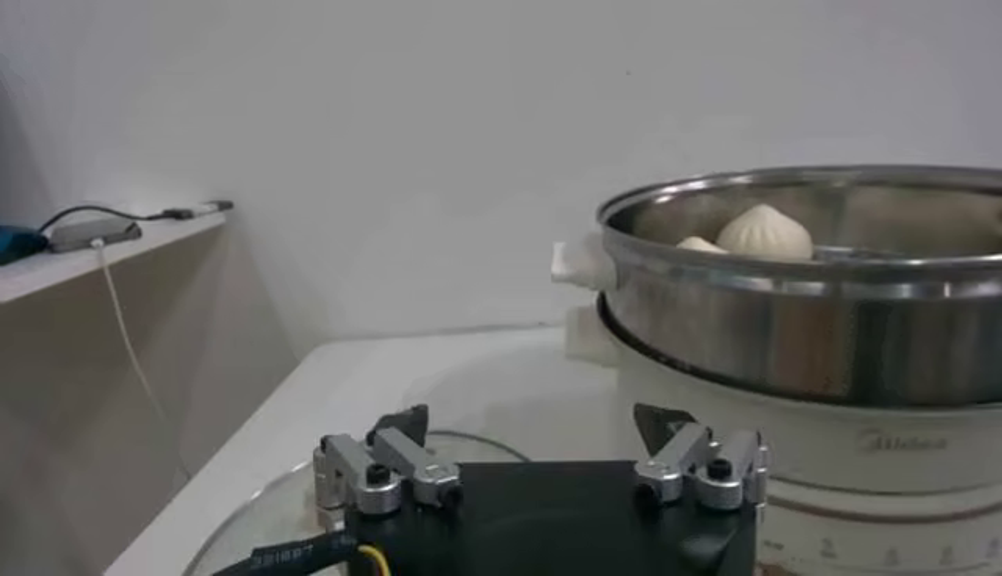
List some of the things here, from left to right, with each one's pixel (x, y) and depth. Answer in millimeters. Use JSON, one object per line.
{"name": "blue object", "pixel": [16, 243], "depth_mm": 497}
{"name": "white steamed bun", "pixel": [761, 230], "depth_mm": 418}
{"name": "white electric steamer pot", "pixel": [869, 370], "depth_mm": 237}

